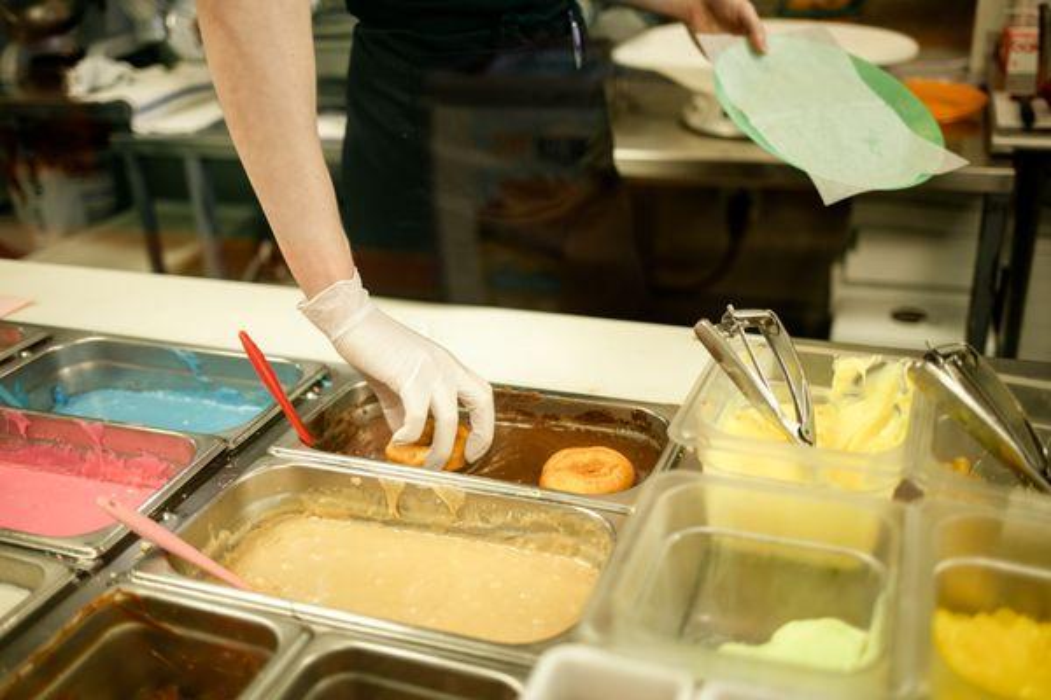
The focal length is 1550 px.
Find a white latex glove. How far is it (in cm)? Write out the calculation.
Location: (405, 371)
Edge pixels: (321, 293), (487, 448)
Size in pixels = sqrt((487 - 321)**2 + (448 - 293)**2) = 227 px
Real size ~ 16.0 cm
Depth = focal length * real size / size in pixels = 1550 * 16.0 / 227 = 109.3 cm
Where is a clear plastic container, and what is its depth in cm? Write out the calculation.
Location: (789, 455)
Edge pixels: (675, 417), (924, 452)
Size in pixels = sqrt((924 - 675)**2 + (452 - 417)**2) = 251 px
Real size ~ 14.7 cm
Depth = focal length * real size / size in pixels = 1550 * 14.7 / 251 = 90.8 cm
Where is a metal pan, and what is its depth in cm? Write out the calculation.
Location: (375, 506)
Edge pixels: (141, 562), (613, 541)
Size in pixels = sqrt((613 - 141)**2 + (562 - 541)**2) = 472 px
Real size ~ 31.8 cm
Depth = focal length * real size / size in pixels = 1550 * 31.8 / 472 = 104.4 cm
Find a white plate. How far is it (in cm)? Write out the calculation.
Location: (698, 69)
Edge pixels: (613, 58), (915, 41)
Size in pixels = sqrt((915 - 613)**2 + (58 - 41)**2) = 302 px
Real size ~ 32.8 cm
Depth = focal length * real size / size in pixels = 1550 * 32.8 / 302 = 168.3 cm
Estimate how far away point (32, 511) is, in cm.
110.1
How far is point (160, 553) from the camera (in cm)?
97.5
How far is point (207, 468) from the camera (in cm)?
106.4
